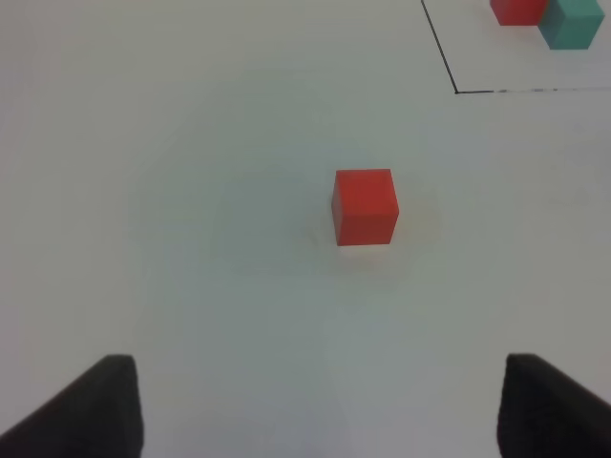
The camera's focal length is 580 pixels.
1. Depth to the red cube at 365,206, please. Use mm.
Around 388mm.
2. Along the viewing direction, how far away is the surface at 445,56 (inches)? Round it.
About 22in.
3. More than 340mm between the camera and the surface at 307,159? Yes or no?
Yes
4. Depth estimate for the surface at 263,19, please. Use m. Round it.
Roughly 0.57m from the viewpoint.
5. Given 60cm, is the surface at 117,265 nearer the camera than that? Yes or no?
Yes
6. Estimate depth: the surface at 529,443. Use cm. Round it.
About 11cm from the camera.
